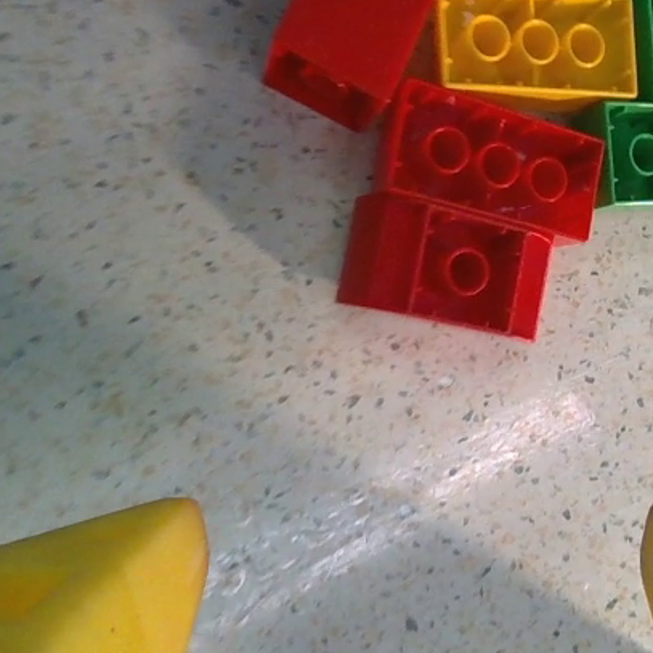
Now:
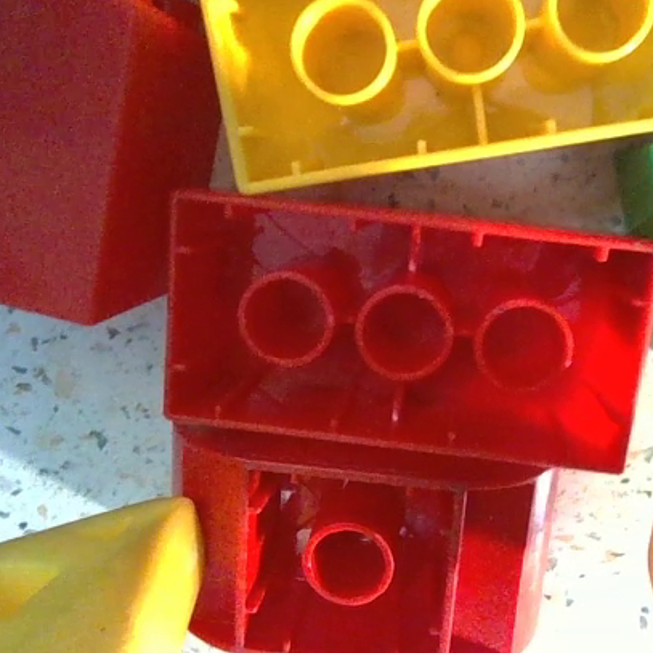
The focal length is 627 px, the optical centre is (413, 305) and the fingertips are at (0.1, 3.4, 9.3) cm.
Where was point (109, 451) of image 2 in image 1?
[283, 223]
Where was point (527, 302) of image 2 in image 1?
[550, 159]
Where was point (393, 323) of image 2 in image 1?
[489, 165]
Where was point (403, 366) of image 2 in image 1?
[498, 181]
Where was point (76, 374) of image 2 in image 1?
[275, 170]
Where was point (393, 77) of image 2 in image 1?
[507, 54]
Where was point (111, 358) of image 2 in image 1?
[300, 165]
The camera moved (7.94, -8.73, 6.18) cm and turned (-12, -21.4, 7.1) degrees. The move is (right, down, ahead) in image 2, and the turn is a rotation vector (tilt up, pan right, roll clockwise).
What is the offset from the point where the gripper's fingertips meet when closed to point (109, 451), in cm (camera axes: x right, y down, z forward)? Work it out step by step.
Match in image 1: (283, 223)
Lens distortion: small
With the camera's turn undone = (283, 223) rotated by (12, 21.4, -7.1) degrees = (502, 87)
Shift in x = 502 − 109 = 393 px
Pixels from centre = 502 − 413 = 89 px
Depth = (focal length × move right − pixels from centre × move ahead) ÷ shift = (627 × 7.94 − 89 × 6.18) ÷ 393 = (4978.38 − 550.02) ÷ 393 = 4428.36 ÷ 393 = 11.3 cm
Right of the camera = (x − centre x) × depth ÷ focal length = (109 − 413) × 11.3 ÷ 627 = -5.5 cm
Down from the camera = (y − centre y) × depth ÷ focal length = (451 − 305) × 11.3 ÷ 627 = 2.6 cm
From the fingertips = (right, down, depth) − fingertips = (-5.5, 2.6, 11.3) − (0.1, 3.4, 9.3) = (-5.6, -0.8, 2.0) cm
Between the fingers? no
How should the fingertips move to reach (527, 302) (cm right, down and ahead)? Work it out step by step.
Match in image 1: (550, 159)
Lens distortion: small
With the camera's turn undone = (550, 159) rotated by (12, 21.4, -7.1) degrees = (822, -69)
Shift in y = -69 − 302 = -371 px
Pixels from centre = -69 − 305 = -374 px
Depth = (focal length × move down − pixels from centre × move ahead) ÷ shift = (627 × (-8.73) − (-374) × 6.18) ÷ (-371) = (-5473.71 − (-2311.32)) ÷ (-371) = -3162.39 ÷ (-371) = 8.5 cm
Right of the camera = (x − centre x) × depth ÷ focal length = (527 − 413) × 8.5 ÷ 627 = 1.5 cm
Down from the camera = (y − centre y) × depth ÷ focal length = (302 − 305) × 8.5 ÷ 627 = 0.0 cm
From the fingertips = (right, down, depth) − fingertips = (1.5, 0.0, 8.5) − (0.1, 3.4, 9.3) = (1.4, -3.4, -0.8) cm
Between the fingers? no
